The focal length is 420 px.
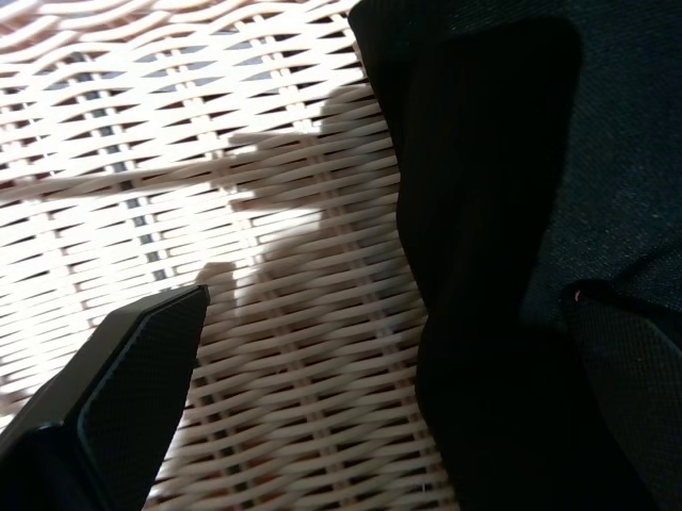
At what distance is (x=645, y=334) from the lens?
3.02 inches

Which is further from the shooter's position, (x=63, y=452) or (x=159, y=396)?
(x=159, y=396)

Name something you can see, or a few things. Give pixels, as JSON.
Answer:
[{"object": "black cloth", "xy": [512, 212]}]

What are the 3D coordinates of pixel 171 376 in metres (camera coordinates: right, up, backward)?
(-0.036, -0.025, -0.090)

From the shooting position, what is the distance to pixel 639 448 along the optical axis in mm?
80

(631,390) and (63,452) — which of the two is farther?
(631,390)

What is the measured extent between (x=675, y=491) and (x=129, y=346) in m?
0.099

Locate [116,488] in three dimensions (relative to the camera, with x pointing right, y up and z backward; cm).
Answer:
(-3.6, -3.8, -6.8)

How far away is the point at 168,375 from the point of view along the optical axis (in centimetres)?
8.8

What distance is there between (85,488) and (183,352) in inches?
1.45

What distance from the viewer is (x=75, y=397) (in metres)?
0.062

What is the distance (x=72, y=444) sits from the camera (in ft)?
0.195

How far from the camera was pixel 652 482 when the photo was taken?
0.253ft

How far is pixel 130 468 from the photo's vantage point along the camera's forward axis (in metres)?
0.072

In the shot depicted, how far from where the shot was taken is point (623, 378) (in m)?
0.084

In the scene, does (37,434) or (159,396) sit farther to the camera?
(159,396)

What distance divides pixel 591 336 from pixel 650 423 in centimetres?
2.0
